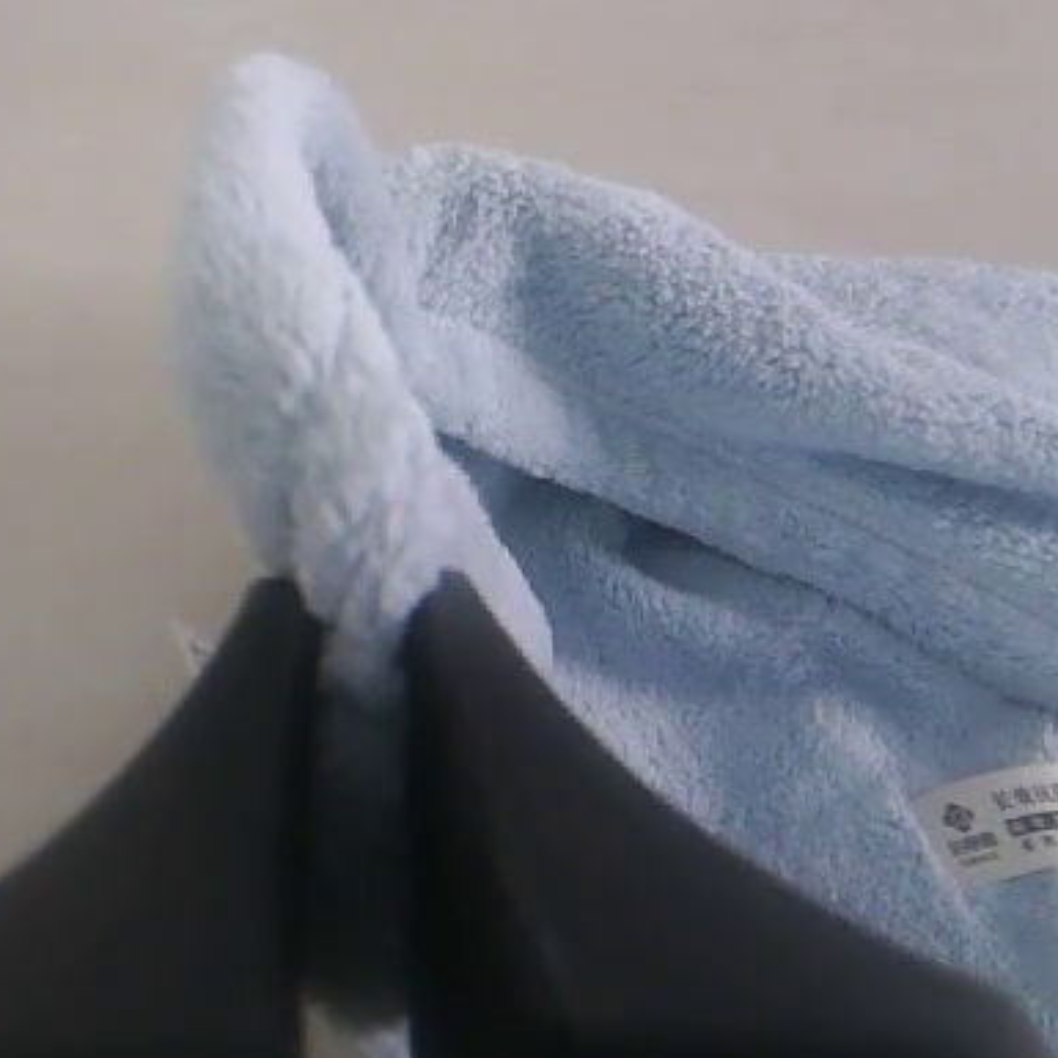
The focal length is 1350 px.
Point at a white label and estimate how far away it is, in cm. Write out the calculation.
Location: (1004, 823)
Edge pixels: (994, 772), (1013, 874)
Apparent span = √((1013 - 994)² + (874 - 772)²) = 104 px
Physical span ≈ 2.0 cm
Distance = focal length × physical span / apparent span = 1350 × 2.0 / 104 = 26.0 cm
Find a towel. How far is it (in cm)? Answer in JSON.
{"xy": [839, 531], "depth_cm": 28.4}
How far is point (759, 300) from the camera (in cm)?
26.5
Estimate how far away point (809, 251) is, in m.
0.38
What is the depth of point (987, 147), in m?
0.42
